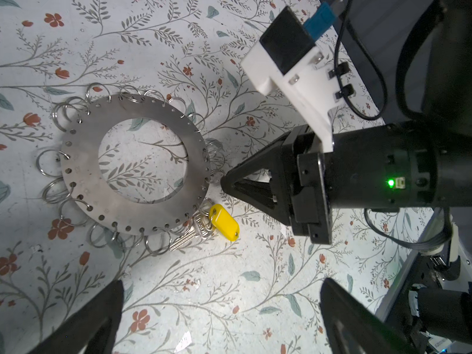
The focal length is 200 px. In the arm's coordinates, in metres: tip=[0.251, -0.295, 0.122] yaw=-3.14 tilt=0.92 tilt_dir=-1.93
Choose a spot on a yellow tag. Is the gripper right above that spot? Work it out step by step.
Yellow tag: at (224, 222)
Where the gripper would land: (169, 277)
Offset right in the image: about 0.050 m
Offset up in the image: about 0.048 m
Image right, in the arm's axes = (cos(yaw), sin(yaw)) = (cos(-3.14), sin(-3.14)) = (-1.000, -0.002)
Image up, in the arm's axes = (-sin(yaw), cos(yaw)) = (0.002, -1.000)
Move = offset right * image right + offset up * image up = 0.050 * (-1.000, -0.002) + 0.048 * (0.002, -1.000) = (-0.050, -0.048) m
New position = tip + move = (0.251, -0.295) + (-0.050, -0.048) = (0.201, -0.343) m
Distance to move = sqrt((-0.050)^2 + (-0.048)^2) = 0.069 m
Lined up (within 0.02 m)? 0.069 >= 0.02, so no
